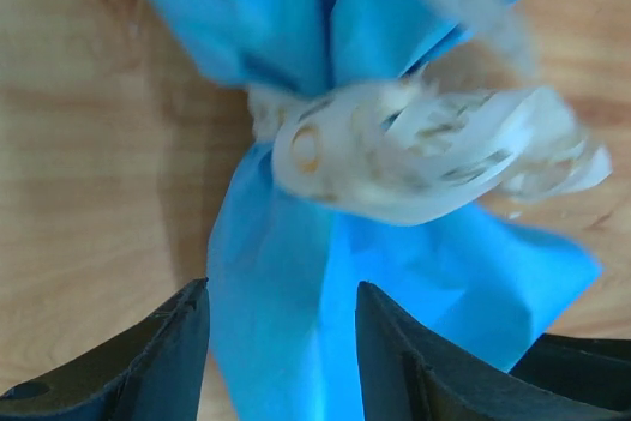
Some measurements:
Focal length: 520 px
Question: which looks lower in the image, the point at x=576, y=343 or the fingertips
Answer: the point at x=576, y=343

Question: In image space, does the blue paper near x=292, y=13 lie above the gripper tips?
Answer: yes

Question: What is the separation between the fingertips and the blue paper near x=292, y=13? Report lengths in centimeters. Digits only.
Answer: 7.4

